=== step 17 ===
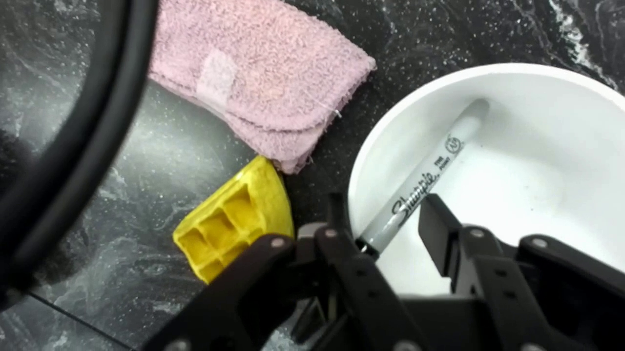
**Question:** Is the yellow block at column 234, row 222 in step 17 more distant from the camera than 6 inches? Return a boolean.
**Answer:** true

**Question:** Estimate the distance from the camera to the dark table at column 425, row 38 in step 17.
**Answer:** 7.1 inches

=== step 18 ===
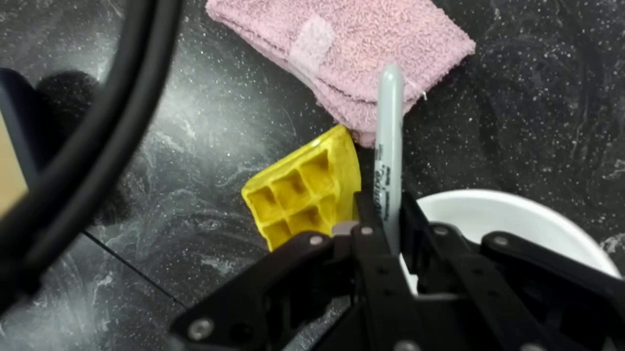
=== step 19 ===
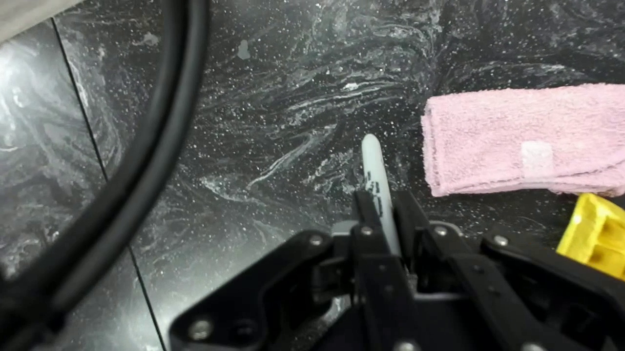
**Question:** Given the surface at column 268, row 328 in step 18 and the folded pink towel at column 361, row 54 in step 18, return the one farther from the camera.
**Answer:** the folded pink towel at column 361, row 54 in step 18

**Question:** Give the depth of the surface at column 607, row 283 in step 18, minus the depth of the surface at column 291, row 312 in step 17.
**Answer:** -0.9 inches

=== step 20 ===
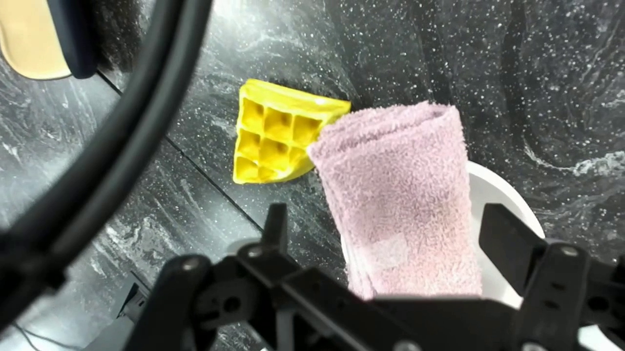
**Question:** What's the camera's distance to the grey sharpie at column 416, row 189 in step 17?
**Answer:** 6.3 inches

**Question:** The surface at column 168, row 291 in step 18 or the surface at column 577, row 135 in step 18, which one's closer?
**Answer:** the surface at column 577, row 135 in step 18

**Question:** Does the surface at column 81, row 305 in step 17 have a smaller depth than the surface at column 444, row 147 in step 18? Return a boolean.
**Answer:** false

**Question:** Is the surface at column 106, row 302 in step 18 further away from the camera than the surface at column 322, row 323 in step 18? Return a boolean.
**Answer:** true

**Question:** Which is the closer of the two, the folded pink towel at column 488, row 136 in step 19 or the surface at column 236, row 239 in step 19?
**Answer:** the folded pink towel at column 488, row 136 in step 19

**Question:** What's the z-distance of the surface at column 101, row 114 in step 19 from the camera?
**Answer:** 14.4 inches

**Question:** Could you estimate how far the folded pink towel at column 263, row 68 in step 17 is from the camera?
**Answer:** 7.4 inches

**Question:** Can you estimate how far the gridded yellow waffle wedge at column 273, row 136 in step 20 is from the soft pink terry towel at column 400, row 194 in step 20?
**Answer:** 4.9 inches

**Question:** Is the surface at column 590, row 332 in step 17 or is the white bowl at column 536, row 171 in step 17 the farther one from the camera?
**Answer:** the white bowl at column 536, row 171 in step 17

